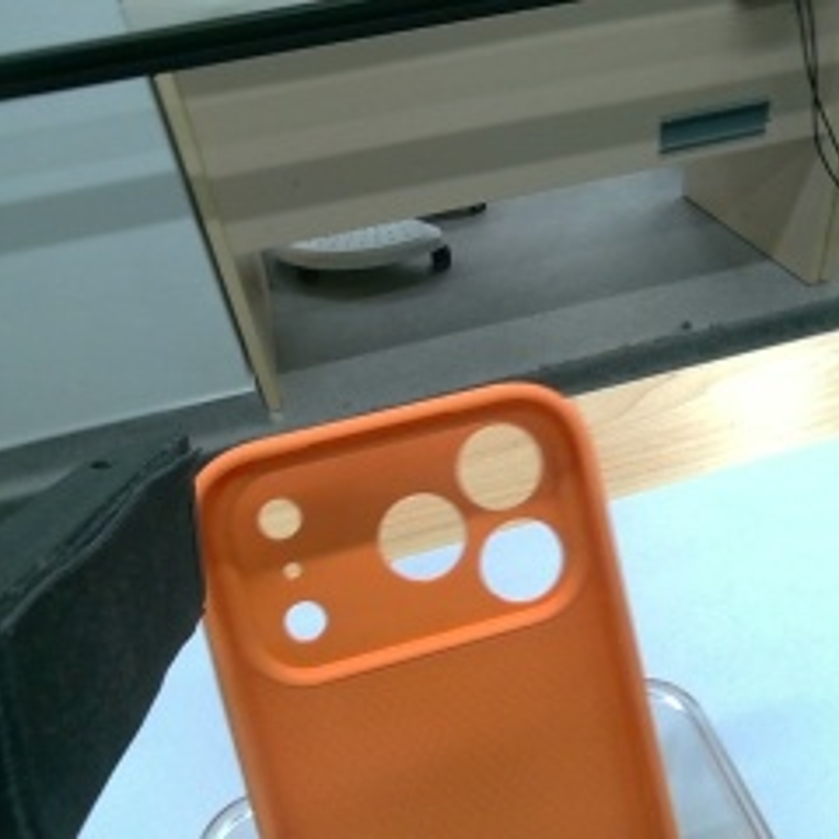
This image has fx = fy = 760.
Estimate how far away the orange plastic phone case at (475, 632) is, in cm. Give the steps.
Actual size ≈ 7.7 cm
Opposite edges: (220, 688), (623, 601)
Size in pixels = √((623 − 220)² + (688 − 601)²) = 412 px
Distance = focal length × actual size ÷ size in pixels = 760 × 7.7 ÷ 412 = 14.2 cm
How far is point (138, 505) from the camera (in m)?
0.08
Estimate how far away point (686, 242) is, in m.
1.84
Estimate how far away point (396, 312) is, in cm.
174.1
